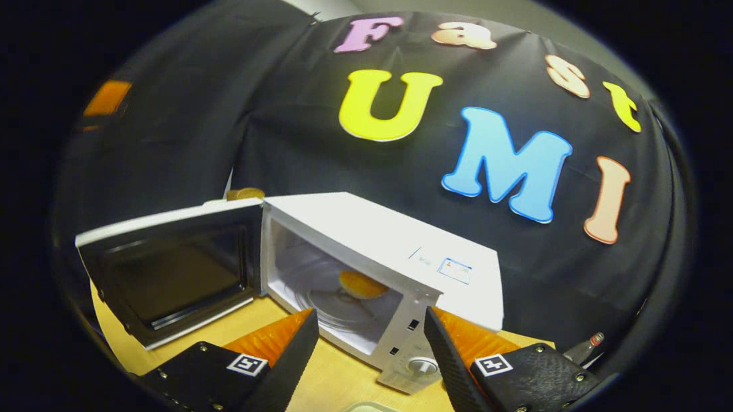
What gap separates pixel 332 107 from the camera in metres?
0.664

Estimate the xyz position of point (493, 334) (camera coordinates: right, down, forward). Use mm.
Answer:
(74, 82, 86)

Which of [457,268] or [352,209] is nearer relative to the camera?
[457,268]

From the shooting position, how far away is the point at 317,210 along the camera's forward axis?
36.3cm

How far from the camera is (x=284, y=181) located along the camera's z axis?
78.8cm

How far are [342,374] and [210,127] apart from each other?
113.5 cm

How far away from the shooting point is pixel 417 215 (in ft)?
1.875

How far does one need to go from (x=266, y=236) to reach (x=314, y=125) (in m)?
0.523

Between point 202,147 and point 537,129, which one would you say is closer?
point 537,129

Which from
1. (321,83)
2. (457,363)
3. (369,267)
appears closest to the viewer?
(457,363)

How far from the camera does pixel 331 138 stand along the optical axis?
67.4 centimetres

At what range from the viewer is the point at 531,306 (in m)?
0.408

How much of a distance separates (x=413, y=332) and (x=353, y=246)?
5.36 inches

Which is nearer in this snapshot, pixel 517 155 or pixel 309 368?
pixel 309 368

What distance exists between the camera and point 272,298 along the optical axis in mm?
384

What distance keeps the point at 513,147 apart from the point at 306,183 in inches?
26.28

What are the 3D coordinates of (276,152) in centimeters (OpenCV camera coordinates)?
(-36.5, -25.2, 79.2)

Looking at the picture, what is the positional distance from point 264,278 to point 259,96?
2.981 ft

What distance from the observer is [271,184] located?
81.8cm

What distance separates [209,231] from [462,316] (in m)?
0.343

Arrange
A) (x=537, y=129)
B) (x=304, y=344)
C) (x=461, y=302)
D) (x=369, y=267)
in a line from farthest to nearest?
1. (x=537, y=129)
2. (x=369, y=267)
3. (x=461, y=302)
4. (x=304, y=344)

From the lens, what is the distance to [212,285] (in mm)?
278

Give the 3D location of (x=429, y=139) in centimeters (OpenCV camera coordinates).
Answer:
(16.9, -20.8, 54.1)
